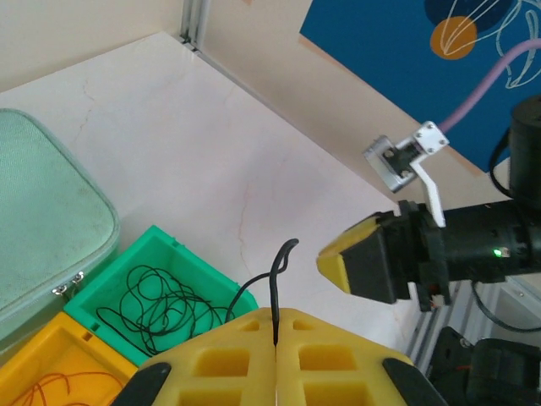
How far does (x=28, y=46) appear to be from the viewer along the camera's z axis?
494mm

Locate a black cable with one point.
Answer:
(273, 287)

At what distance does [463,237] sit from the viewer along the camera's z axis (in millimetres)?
240

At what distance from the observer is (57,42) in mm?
525

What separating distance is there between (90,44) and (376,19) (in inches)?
19.18

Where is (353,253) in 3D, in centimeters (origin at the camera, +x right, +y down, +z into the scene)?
(6.4, 4.0, 25.9)

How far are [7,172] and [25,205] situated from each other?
1.74 inches

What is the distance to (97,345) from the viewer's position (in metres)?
0.298

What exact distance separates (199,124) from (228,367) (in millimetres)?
554

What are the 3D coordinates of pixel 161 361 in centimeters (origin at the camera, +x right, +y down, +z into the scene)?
(-2.1, 3.1, 6.4)

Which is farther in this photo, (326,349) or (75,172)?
(75,172)

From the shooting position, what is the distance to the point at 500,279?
242mm

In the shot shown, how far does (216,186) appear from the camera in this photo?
52.7 centimetres

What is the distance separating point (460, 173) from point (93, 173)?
0.603 m

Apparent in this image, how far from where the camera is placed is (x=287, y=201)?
1.824ft

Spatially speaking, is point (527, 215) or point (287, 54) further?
point (287, 54)

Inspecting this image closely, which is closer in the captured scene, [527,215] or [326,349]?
[326,349]

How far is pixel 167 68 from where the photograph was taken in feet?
2.083
